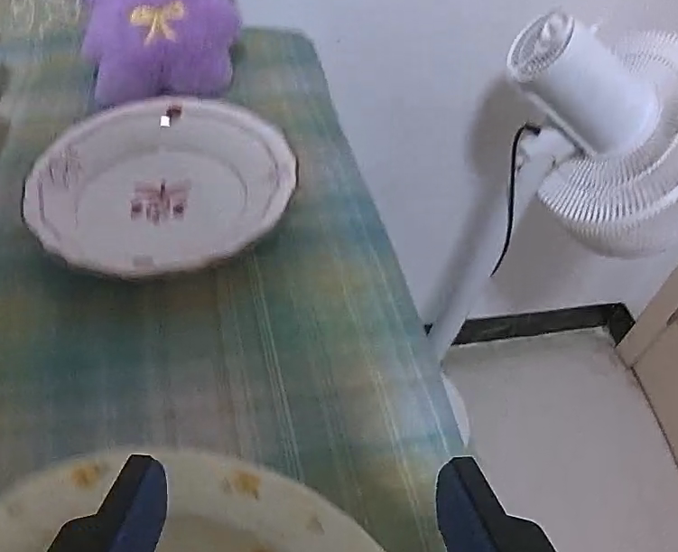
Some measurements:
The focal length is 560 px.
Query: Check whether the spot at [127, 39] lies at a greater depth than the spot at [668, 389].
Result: no
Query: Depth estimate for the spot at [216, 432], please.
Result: 25.7 centimetres
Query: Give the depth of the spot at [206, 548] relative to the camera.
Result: 19.3 centimetres
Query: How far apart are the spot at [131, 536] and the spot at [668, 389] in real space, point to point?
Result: 130.8 centimetres
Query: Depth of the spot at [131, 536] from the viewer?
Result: 8.6 centimetres
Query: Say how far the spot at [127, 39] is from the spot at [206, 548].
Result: 38.3 centimetres
